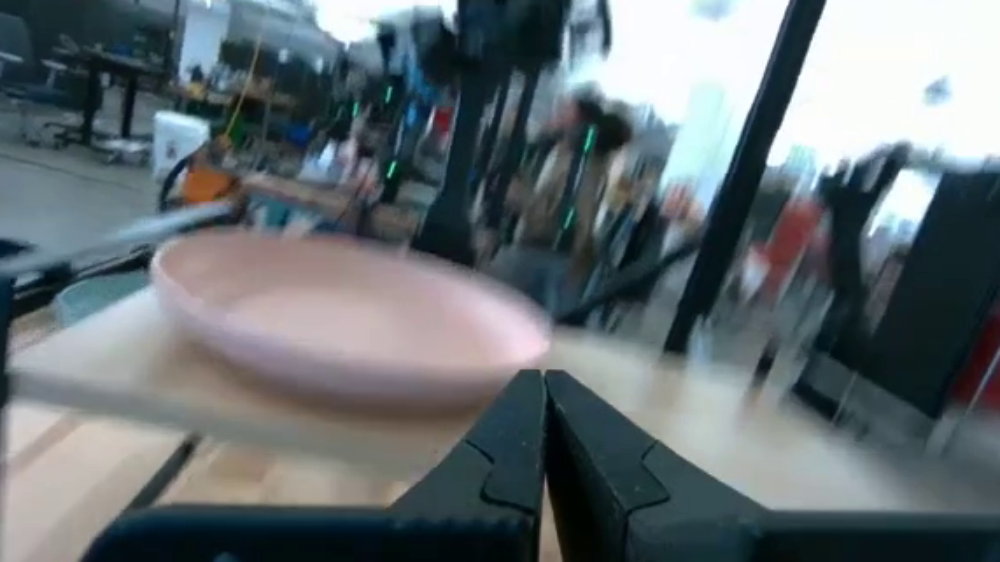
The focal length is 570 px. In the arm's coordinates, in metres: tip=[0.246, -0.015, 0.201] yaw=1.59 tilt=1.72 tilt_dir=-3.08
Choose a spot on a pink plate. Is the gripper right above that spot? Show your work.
Pink plate: at (337, 328)
Spot straight below the gripper: below the image
Gap right in the image ≈ -0.084 m
Gap up in the image ≈ 0.191 m
Image right, in the arm's axes = (cos(yaw), sin(yaw)) = (cos(1.59), sin(1.59)) = (-0.019, 1.000)
Image up, in the arm's axes = (-sin(yaw), cos(yaw)) = (-1.000, -0.019)
Move = gap right · image right + gap up · image up = -0.084 · (-0.019, 1.000) + 0.191 · (-1.000, -0.019) = (-0.189, -0.088) m
New position = tip + move = (0.246, -0.015) + (-0.189, -0.088) = (0.057, -0.103) m
Distance to move = √((-0.189)² + (-0.088)²) = 0.208 m
Lined up (within 0.02 m)? 0.208 ≥ 0.02, so no
